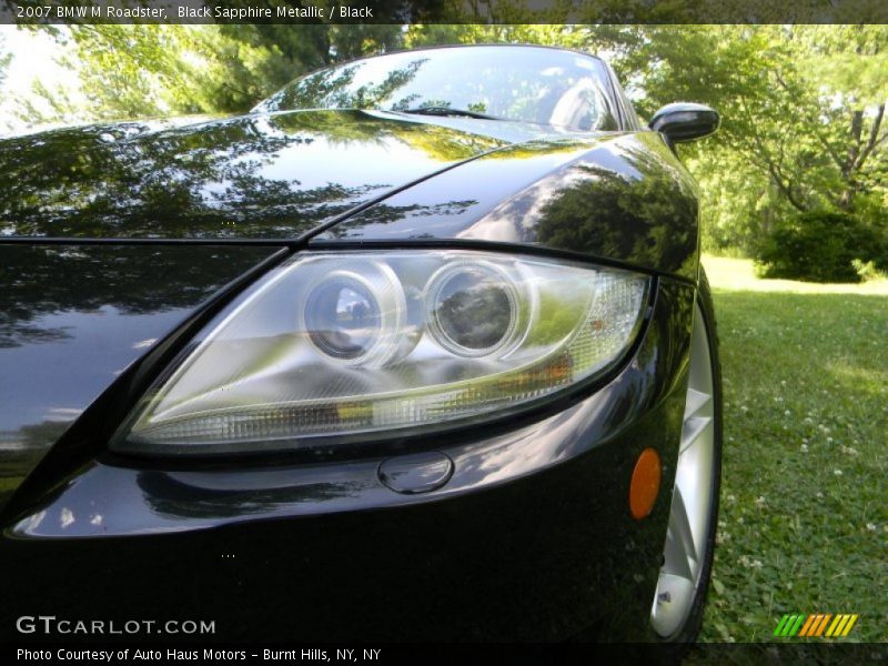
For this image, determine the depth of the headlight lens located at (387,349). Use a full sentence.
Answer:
The z-distance from the camera to the headlight lens located at (387,349) is 825 mm.
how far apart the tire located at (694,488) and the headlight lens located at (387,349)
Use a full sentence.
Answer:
From the tire located at (694,488) to the headlight lens located at (387,349) it is 684 mm.
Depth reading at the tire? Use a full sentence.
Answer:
From where the picture was taken, the tire is about 1345 mm away.
